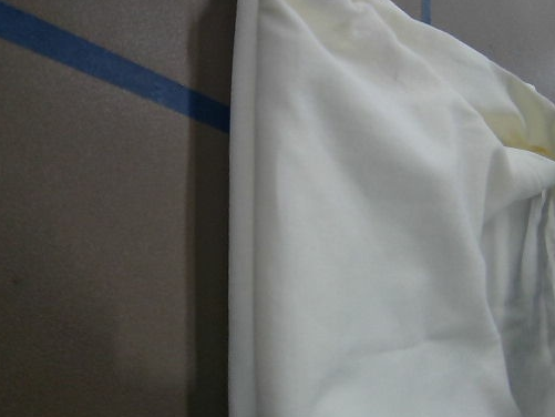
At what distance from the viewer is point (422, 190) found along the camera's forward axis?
0.230 m

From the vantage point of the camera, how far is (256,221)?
0.173 meters

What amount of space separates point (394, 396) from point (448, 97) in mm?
149

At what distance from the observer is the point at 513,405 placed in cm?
30.0

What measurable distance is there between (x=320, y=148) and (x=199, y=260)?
0.207 feet

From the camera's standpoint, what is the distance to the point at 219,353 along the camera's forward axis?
17.2cm

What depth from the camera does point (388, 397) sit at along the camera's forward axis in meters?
0.219

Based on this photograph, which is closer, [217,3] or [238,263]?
[238,263]

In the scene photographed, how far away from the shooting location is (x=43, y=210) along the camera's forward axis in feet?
0.447

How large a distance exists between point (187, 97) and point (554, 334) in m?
0.291

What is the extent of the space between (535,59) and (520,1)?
49mm

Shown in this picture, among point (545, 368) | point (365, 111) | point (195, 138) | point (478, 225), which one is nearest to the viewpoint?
point (195, 138)

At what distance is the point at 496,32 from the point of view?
15.23 inches

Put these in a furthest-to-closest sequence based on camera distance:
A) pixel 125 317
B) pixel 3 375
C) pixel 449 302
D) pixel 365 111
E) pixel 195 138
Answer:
1. pixel 449 302
2. pixel 365 111
3. pixel 195 138
4. pixel 125 317
5. pixel 3 375

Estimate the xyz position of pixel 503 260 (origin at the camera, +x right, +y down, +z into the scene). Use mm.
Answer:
(139, 32, 324)

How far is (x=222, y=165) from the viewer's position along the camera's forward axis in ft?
0.598

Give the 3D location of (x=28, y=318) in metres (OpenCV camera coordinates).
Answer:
(-0.064, 0.028, 0.130)

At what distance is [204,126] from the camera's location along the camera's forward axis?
0.585 feet

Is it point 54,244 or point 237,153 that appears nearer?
point 54,244

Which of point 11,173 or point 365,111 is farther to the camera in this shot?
point 365,111

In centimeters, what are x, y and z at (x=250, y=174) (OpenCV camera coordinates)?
(-0.9, -1.2, 17.5)

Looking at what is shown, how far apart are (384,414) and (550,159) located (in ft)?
0.775

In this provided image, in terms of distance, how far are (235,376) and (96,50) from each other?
0.109 meters
